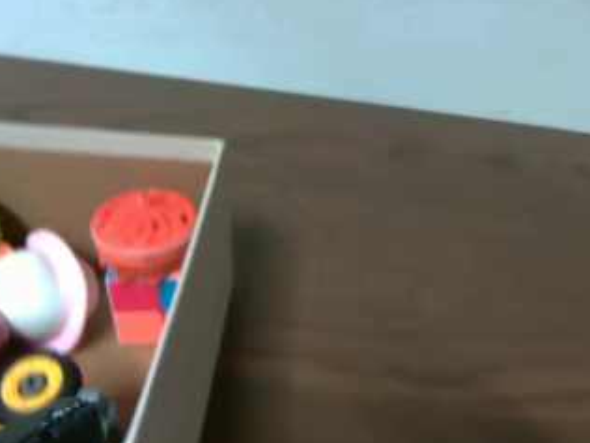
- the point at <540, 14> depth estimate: 52 cm
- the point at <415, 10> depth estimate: 54 cm
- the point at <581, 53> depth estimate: 53 cm
